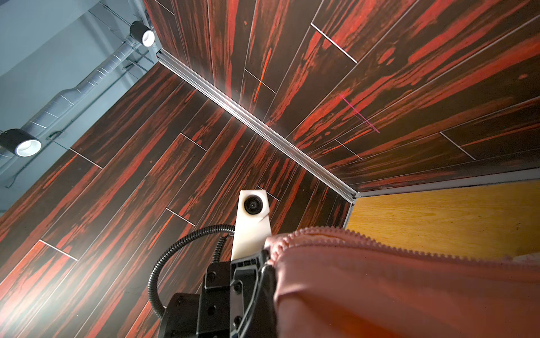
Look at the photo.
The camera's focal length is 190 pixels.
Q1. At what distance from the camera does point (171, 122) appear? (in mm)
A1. Close to 700 millimeters.

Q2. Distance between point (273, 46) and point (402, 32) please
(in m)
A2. Roughly 0.256 meters.

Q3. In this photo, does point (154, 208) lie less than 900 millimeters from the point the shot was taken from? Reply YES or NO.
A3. YES

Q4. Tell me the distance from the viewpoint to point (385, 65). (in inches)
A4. 13.5 inches, roughly.

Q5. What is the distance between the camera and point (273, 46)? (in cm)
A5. The depth is 43.6 centimeters.

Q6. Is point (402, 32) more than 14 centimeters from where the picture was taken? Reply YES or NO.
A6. YES

